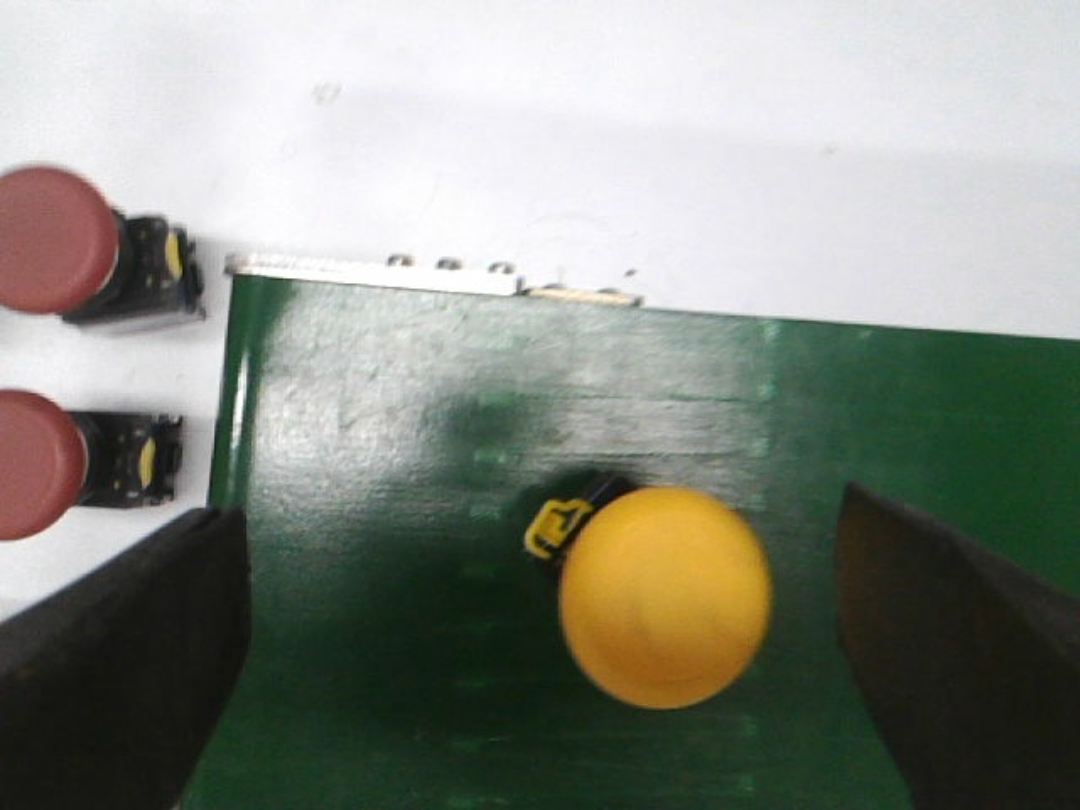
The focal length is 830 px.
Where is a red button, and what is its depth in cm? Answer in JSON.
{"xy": [58, 226], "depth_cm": 21.1}
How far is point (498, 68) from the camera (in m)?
0.296
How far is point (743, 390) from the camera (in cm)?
22.4
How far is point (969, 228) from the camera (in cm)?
30.0
